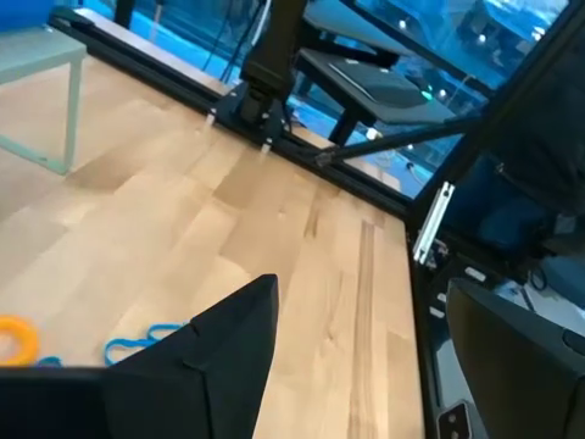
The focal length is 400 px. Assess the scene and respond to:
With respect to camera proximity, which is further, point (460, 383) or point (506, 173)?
point (506, 173)

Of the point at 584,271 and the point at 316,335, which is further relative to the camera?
the point at 584,271

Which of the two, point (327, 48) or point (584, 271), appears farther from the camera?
point (584, 271)

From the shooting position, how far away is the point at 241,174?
567 millimetres

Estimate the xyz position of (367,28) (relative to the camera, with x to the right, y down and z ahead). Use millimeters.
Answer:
(222, -564, 1154)

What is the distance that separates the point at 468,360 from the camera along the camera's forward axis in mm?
89

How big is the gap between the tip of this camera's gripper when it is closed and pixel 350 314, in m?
0.364

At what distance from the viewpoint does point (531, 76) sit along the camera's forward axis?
52.6cm

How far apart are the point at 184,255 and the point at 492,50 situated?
2897 mm

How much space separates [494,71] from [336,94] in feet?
7.541

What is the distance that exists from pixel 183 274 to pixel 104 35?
0.464 m

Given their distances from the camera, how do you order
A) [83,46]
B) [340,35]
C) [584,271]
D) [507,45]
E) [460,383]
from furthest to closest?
1. [507,45]
2. [584,271]
3. [340,35]
4. [460,383]
5. [83,46]

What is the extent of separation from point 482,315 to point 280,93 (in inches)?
23.41

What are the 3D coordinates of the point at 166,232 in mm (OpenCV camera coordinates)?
(-132, 14, 427)

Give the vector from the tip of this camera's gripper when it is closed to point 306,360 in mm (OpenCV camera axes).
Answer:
(-5, 117, 274)

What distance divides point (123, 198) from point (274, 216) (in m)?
0.185

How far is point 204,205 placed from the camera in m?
0.485

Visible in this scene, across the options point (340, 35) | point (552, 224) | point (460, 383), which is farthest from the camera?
point (340, 35)

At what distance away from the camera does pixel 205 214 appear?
47.4 centimetres

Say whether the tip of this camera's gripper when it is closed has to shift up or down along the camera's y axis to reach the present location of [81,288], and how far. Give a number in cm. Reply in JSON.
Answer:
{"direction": "down", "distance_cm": 3.7}

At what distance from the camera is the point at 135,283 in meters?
0.365

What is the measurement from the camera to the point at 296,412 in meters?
0.337

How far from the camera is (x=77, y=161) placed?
446 millimetres

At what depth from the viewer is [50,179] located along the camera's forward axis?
410 mm

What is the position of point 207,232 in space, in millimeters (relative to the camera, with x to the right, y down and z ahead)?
(-95, 15, 453)

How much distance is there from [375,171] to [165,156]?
1.259 ft

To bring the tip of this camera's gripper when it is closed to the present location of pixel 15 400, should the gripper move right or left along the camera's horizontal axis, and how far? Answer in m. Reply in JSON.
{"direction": "left", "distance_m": 0.044}
